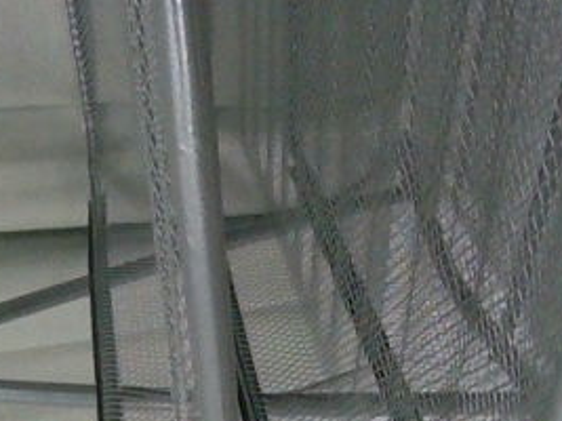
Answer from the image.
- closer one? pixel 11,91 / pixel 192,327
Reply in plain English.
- For pixel 11,91 versus pixel 192,327, closer to the camera is pixel 192,327.
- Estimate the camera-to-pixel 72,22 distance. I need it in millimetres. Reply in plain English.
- In camera coordinates, pixel 72,22 has a depth of 405 mm.
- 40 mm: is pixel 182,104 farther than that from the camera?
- yep
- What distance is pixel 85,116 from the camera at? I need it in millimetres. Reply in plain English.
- In camera coordinates, pixel 85,116 has a depth of 430 mm.
